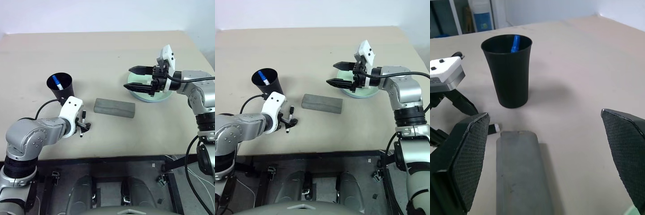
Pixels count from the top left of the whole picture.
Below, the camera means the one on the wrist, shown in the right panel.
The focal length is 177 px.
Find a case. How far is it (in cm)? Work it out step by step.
Pixel: (520, 170)
Endpoints: (496, 172), (545, 172)
Span in the image = 545 − 496 = 49 px
Real span ≈ 5.6 cm
Depth = focal length × real span ÷ span in the image = 177 × 5.6 ÷ 49 = 20.2 cm
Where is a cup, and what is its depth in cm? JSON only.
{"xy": [507, 71], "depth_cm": 27.8}
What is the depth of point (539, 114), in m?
0.316
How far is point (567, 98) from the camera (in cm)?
34.5
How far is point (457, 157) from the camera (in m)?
0.062
